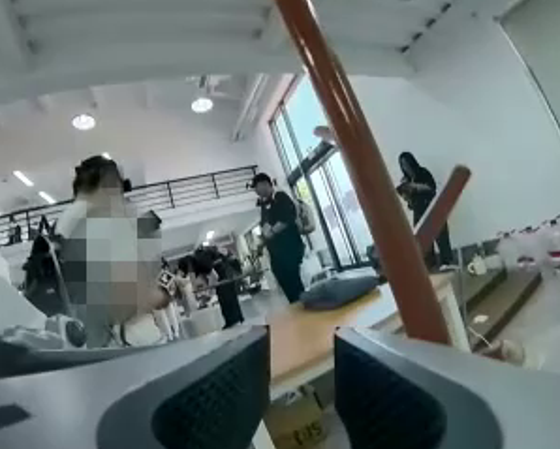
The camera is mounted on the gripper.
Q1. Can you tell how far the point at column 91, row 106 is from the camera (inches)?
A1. 245.0 in

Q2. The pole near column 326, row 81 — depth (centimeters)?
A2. 22.2 cm

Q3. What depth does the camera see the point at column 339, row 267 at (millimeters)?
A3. 6321 mm

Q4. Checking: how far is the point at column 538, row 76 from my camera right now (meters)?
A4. 1.887 m

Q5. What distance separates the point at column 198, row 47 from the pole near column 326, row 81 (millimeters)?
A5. 2434 mm

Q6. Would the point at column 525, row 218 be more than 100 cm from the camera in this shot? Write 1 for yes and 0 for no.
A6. 1

